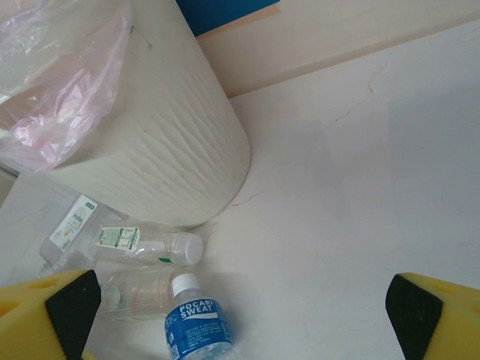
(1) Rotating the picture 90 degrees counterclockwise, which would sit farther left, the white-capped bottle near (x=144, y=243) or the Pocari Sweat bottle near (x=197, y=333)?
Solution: the white-capped bottle
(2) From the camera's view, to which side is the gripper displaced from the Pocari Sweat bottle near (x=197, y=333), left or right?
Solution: right
